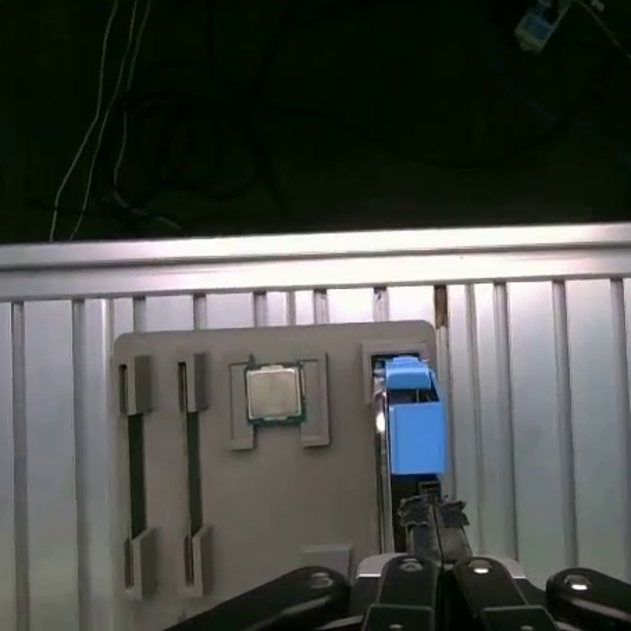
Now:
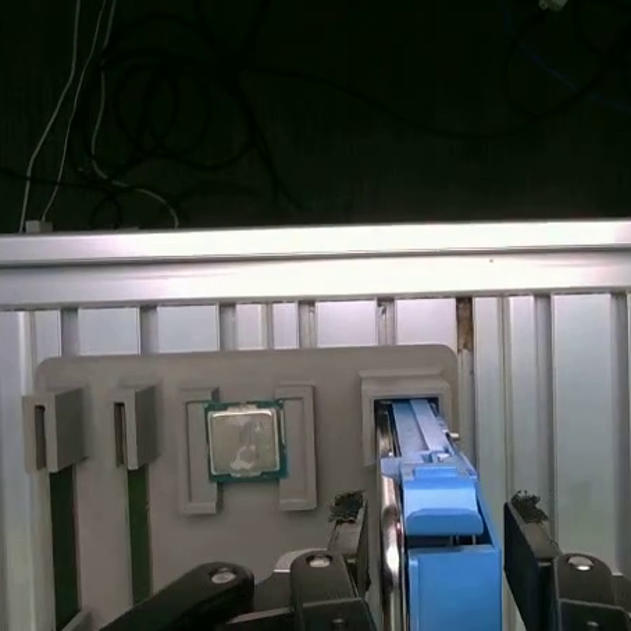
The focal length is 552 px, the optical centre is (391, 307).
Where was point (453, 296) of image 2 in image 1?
[432, 284]
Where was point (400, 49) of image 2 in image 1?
[396, 88]
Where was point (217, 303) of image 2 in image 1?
[252, 291]
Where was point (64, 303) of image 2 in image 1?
[136, 292]
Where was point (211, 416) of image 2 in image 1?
[249, 374]
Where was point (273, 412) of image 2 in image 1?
[295, 370]
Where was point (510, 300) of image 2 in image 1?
[475, 287]
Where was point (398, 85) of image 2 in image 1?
[394, 120]
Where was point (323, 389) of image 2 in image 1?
[333, 355]
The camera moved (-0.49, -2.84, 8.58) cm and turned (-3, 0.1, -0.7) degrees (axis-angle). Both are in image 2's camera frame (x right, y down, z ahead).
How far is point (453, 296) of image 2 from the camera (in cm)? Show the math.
Match in image 1: (432, 284)
Lens distortion: small
With the camera's turn undone = (432, 284) rotated by (3, -0.1, 0.7) degrees = (432, 255)
Disparity in y = 255 − 296 = -41 px
Pixels from centre = 255 − 307 = -52 px
Depth = (focal length × move down − pixels from centre × move ahead) ÷ disparity = (552 × (-2.84) − (-52) × 8.58) ÷ (-41) = (-1567.68 − (-446.16)) ÷ (-41) = -1121.52 ÷ (-41) = 27.4 cm
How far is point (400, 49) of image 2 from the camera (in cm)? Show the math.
Match in image 1: (396, 88)
Lens distortion: small
With the camera's turn undone = (396, 88) rotated by (3, -0.1, 0.7) degrees = (398, 54)
Disparity in y = 54 − 49 = 5 px, too small to triangulate
Depth by eye ≈ 109.5 cm
